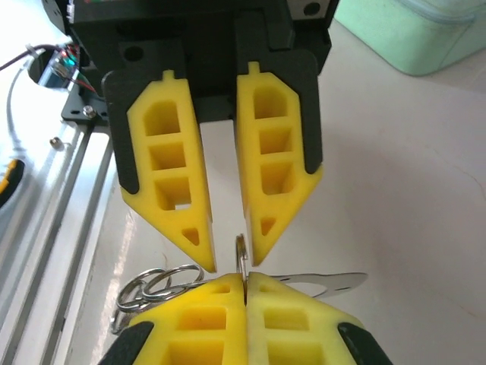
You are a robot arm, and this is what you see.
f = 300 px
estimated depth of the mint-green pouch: 37.7 cm.
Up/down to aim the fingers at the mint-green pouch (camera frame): Up.
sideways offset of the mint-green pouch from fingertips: 22.6 cm right.
